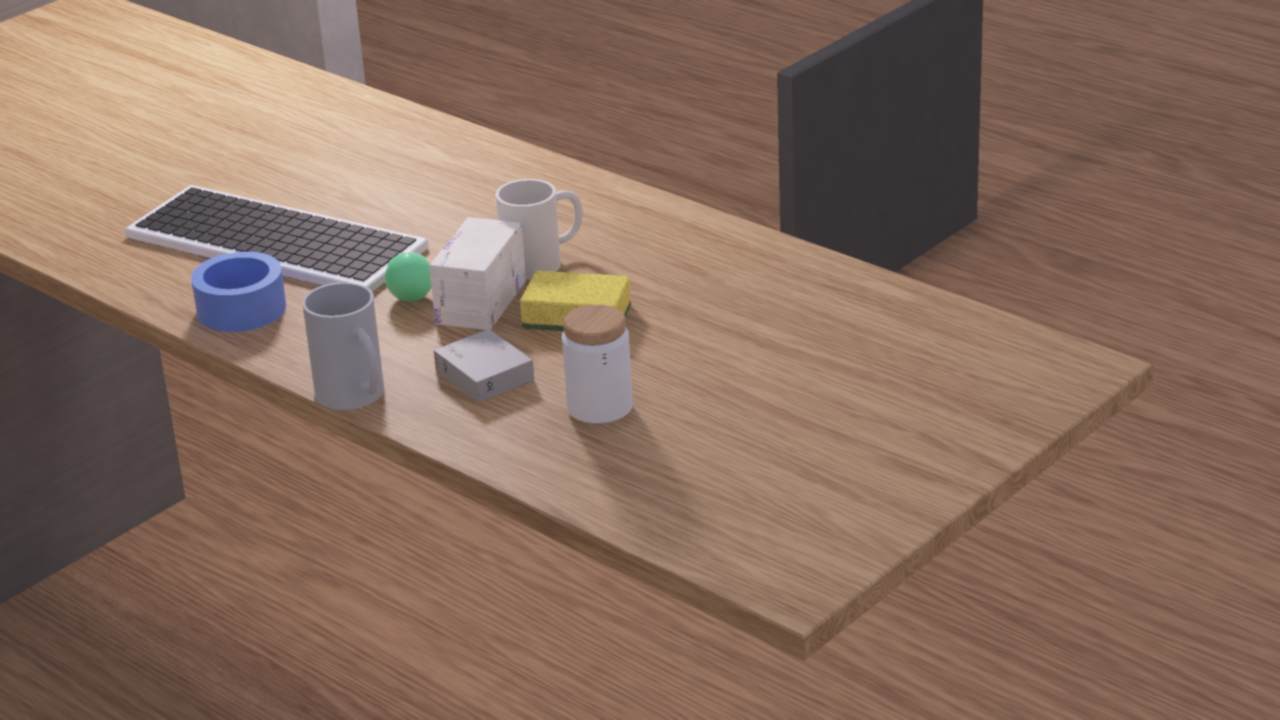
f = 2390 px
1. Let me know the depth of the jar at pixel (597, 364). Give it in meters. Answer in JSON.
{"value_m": 2.46}
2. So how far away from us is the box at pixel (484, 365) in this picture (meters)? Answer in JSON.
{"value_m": 2.57}
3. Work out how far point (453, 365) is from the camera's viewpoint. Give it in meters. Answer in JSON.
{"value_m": 2.58}
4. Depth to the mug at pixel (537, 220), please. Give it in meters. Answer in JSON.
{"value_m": 2.75}
